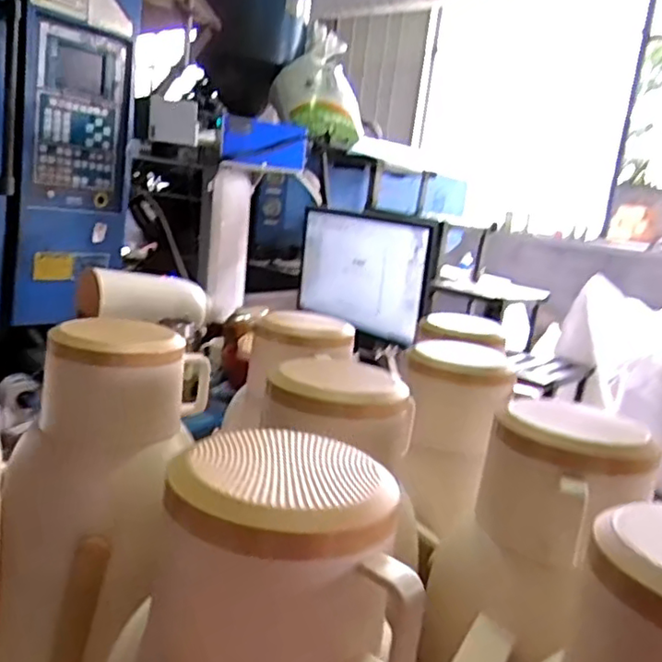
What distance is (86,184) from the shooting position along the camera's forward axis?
5.812 ft

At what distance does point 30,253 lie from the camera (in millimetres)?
1698

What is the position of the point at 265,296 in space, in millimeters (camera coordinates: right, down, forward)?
(-285, -151, 2750)

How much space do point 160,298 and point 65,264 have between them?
0.41 m

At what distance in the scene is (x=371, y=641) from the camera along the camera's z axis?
0.869 feet

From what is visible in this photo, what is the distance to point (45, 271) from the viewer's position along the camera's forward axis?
173.5 centimetres

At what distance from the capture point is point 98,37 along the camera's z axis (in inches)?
66.10

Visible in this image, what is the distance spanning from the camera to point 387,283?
1449 mm

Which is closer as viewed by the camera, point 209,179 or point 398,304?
point 398,304

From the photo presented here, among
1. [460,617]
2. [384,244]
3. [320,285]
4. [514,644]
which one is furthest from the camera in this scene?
[320,285]

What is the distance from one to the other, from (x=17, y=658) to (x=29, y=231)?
141.0 cm

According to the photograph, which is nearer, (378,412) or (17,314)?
(378,412)

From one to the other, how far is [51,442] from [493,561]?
1.069 feet

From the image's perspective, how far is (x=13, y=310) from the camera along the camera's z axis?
1.71m

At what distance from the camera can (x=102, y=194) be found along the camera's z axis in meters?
1.82

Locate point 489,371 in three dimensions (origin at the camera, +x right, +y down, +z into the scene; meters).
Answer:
(0.144, 0.037, 0.573)

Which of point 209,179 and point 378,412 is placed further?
point 209,179

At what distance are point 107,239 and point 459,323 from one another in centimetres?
137.5

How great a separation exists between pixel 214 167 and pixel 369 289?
1.809 ft

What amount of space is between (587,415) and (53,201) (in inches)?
64.57

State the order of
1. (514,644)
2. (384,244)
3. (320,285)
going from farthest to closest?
(320,285)
(384,244)
(514,644)

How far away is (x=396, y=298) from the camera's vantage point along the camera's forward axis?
143.8 cm

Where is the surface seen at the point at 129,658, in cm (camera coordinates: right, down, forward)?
(-8.7, 14.1, 27.0)
